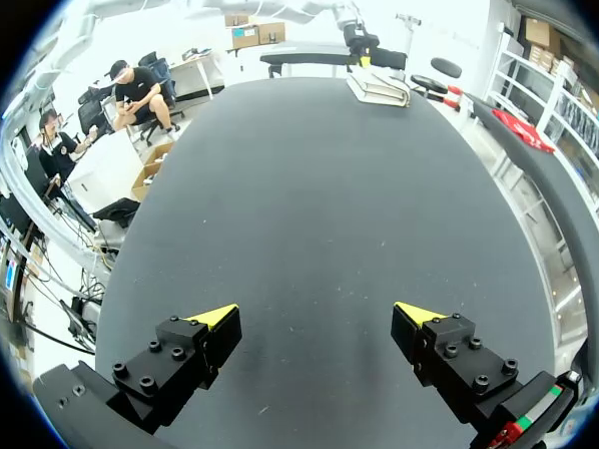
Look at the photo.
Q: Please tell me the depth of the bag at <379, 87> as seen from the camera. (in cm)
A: 44.3 centimeters
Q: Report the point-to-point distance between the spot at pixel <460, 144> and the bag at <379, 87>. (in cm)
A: 25.4 centimeters
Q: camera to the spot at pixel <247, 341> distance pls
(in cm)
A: 17.7 centimeters
